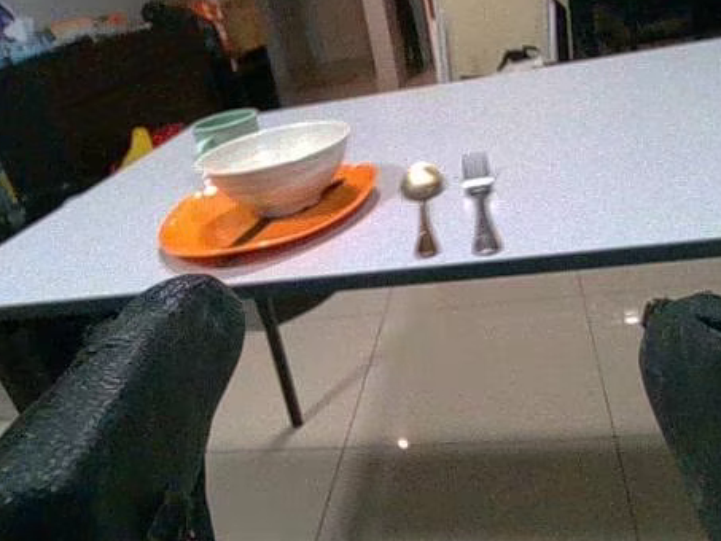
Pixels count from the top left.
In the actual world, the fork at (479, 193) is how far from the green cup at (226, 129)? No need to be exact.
~32 centimetres

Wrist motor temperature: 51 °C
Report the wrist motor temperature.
The wrist motor temperature is 51 °C.

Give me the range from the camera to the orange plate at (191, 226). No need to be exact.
~62 centimetres

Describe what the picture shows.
A white bowl sits on an orange plate on a pale table, with a green cup behind it, a spoon and a fork to the right, and two dark gripper fingers in the foreground.

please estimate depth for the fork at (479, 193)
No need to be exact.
~57 centimetres

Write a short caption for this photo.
A simple table setting waits in front of a dark gripper.

